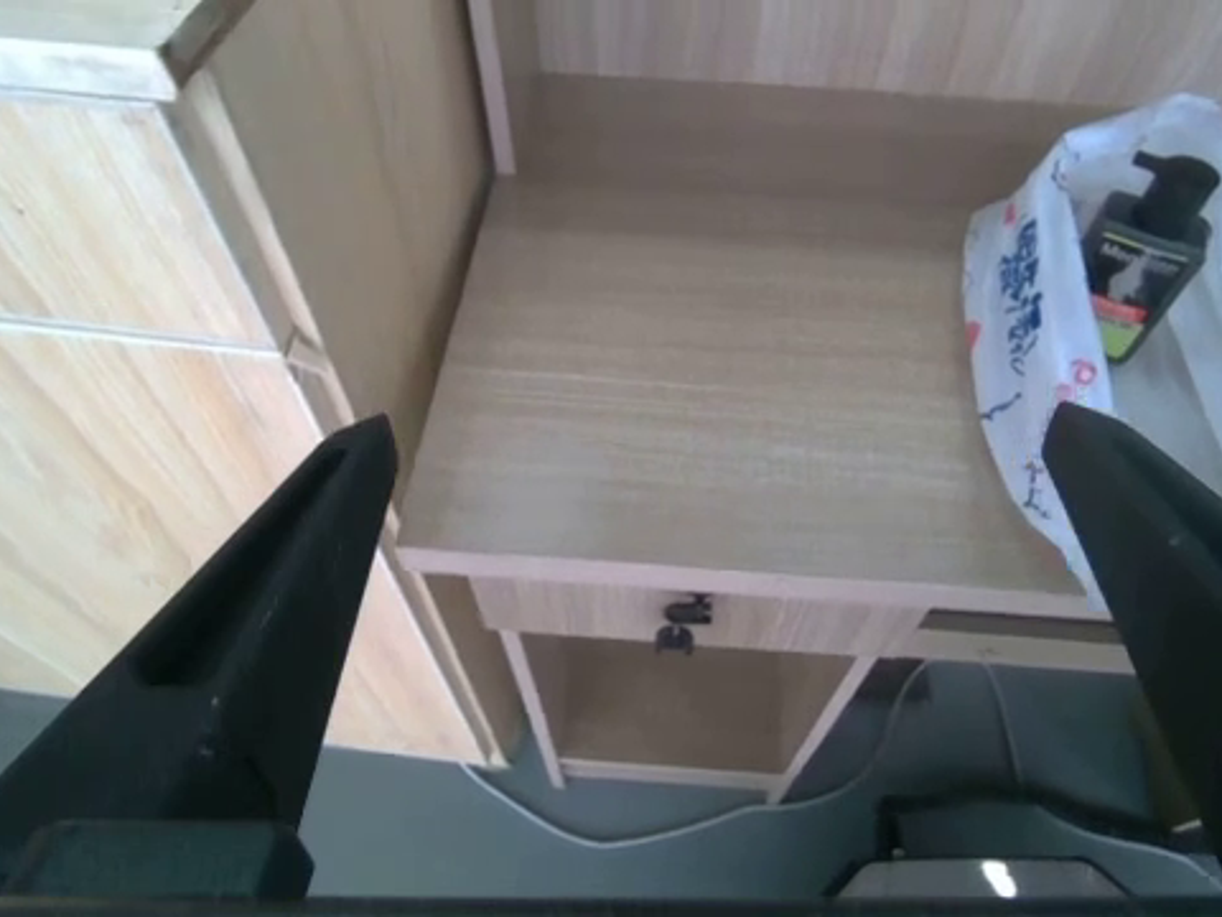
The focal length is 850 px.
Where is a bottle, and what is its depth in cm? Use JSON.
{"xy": [1144, 240], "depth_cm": 48.2}
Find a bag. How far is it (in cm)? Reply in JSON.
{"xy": [1218, 393], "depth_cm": 49.7}
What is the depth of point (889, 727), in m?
1.136
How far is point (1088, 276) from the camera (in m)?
0.514
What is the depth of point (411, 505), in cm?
48.8
